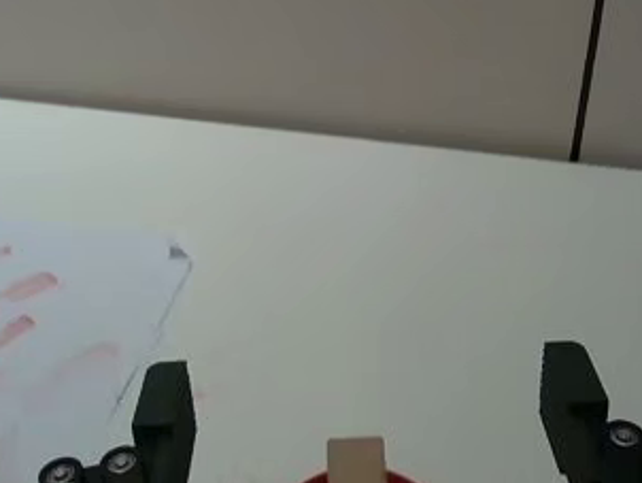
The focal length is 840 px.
Q: Need to know how much deeper pixel 217,211 is than pixel 492,337. [cm] Number only.
A: 6.5
Q: How far away does pixel 407,388 sit from the point where this was shot, in cm? Number only.
A: 34.2
Q: depth of pixel 47,318
[cm] Number only.
A: 37.3
